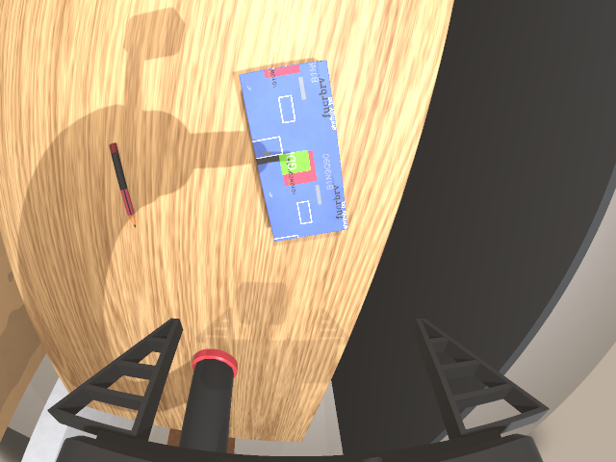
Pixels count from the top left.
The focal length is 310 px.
Along the approach direction, how far must the gripper still advance to reach the box at pixel x=296, y=148? No need to be exact. -> 25 centimetres
Is point x=304, y=38 inside 16 centimetres of the manipulator's finger tips? Answer yes or no. -> No
Which of point x=564, y=130 and point x=468, y=210 has the smaller distance to the fingertips? -> Point x=564, y=130
Measure the gap from the fingertips to the pen at pixel x=122, y=182. No need to be exact. -> 37 centimetres
